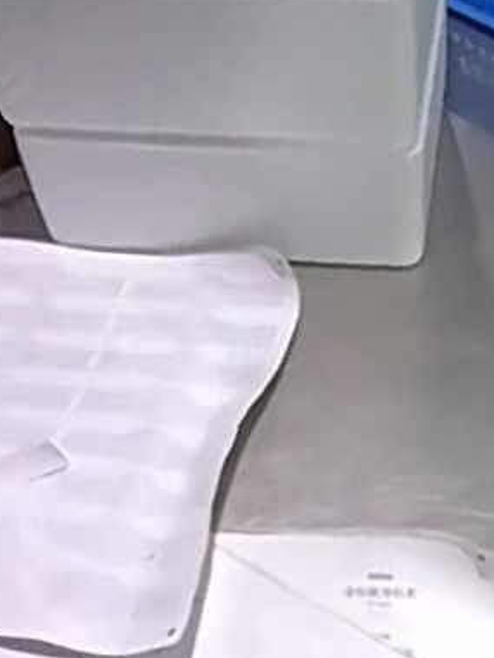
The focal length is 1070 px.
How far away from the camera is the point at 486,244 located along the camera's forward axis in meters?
0.836

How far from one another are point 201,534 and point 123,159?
309 millimetres

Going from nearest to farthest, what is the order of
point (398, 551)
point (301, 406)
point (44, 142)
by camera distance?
point (398, 551) < point (301, 406) < point (44, 142)

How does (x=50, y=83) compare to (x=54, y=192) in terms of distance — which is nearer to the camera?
(x=50, y=83)

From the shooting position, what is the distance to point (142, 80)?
771 mm

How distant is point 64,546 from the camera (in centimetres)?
67.9

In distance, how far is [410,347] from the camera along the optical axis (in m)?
0.773

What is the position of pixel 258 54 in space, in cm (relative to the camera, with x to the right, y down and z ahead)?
(0.8, -19.3, 74.4)

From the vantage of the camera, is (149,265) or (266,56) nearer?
(266,56)

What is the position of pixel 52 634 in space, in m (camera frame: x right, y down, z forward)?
(-0.113, 0.178, 0.638)

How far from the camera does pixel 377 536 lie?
26.14 inches

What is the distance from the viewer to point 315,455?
704 mm

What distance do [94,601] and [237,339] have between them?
0.722 ft

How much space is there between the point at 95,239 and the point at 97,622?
34.3 cm

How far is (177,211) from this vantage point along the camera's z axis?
33.19 inches

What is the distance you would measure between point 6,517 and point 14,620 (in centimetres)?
7.5

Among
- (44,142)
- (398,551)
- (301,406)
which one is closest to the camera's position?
(398,551)

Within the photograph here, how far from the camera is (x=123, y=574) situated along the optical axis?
659 millimetres

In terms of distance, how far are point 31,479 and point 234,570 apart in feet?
0.511

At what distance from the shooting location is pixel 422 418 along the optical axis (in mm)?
737

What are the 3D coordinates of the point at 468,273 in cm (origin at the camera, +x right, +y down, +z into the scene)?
(17.2, -4.3, 81.8)

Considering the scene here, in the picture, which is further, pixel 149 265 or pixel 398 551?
pixel 149 265

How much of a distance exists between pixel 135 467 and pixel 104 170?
241 millimetres
